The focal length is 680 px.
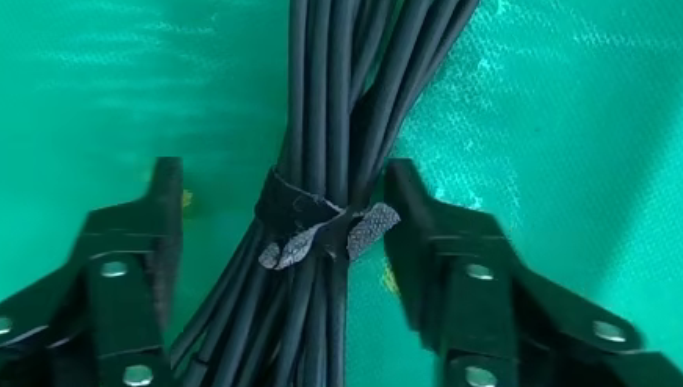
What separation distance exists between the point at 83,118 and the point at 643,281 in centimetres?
14.4

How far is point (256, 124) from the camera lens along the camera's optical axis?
16.3 cm

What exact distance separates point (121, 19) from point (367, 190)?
7.0 centimetres

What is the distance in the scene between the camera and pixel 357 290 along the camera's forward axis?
0.18 metres

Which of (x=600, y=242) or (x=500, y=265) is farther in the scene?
(x=600, y=242)

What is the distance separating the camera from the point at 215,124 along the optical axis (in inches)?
6.40

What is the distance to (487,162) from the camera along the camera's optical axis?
0.17m

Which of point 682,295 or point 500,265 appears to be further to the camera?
point 682,295

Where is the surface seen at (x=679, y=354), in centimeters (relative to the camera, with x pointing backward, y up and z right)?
(-18.6, -4.0, 8.4)

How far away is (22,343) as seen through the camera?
0.10 metres

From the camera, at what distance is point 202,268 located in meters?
0.17

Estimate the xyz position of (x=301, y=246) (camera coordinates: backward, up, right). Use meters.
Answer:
(-0.143, -0.011, -0.009)

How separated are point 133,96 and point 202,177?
0.03 m

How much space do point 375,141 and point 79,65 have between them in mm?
73

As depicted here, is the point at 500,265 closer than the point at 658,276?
Yes

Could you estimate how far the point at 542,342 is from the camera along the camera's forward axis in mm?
118

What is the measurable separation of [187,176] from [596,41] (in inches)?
3.96

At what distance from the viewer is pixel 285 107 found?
16.3cm

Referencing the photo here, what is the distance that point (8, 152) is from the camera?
0.16 metres

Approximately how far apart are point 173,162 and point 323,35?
4.7 centimetres

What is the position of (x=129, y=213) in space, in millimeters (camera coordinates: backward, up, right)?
(-133, -4, -43)
